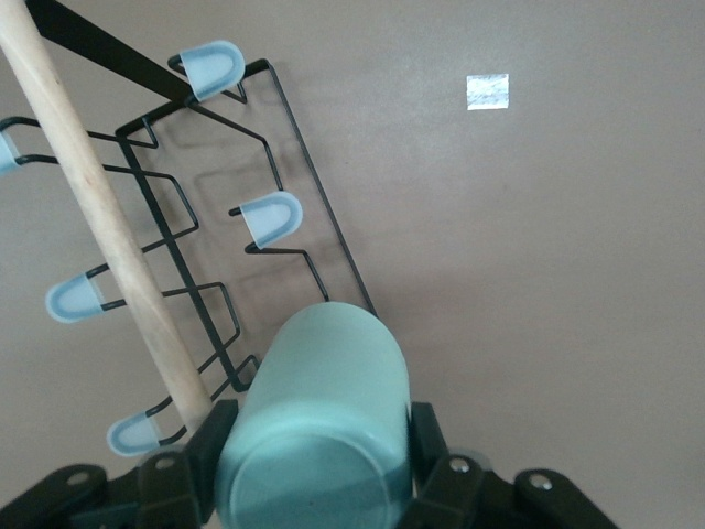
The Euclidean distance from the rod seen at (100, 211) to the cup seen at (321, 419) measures 11.2 centimeters.
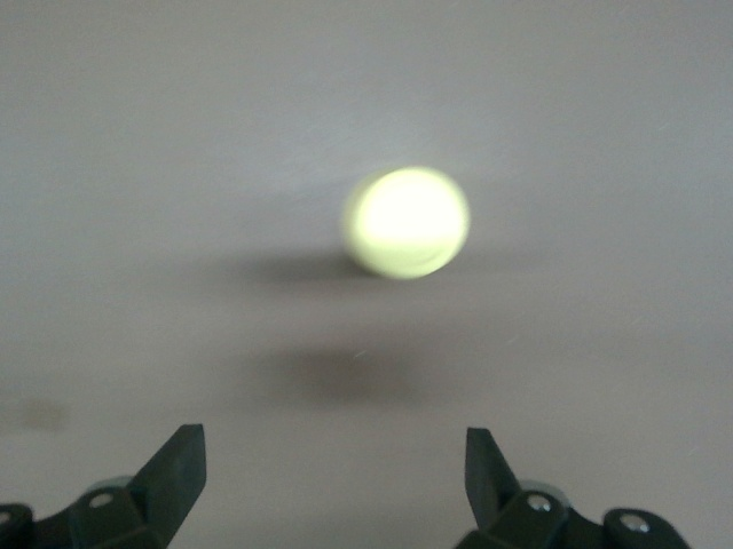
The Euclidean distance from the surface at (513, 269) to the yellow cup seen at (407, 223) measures 12.6 centimeters.
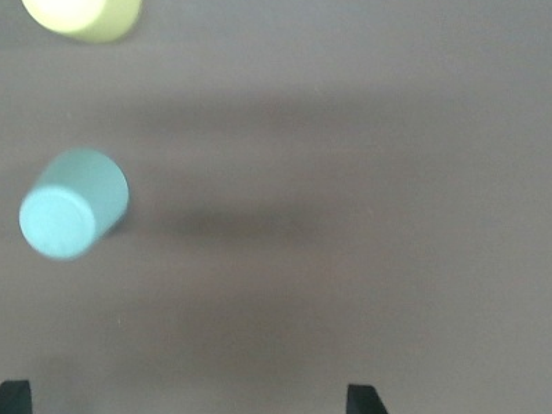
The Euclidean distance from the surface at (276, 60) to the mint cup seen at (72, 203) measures 19.7 centimeters.
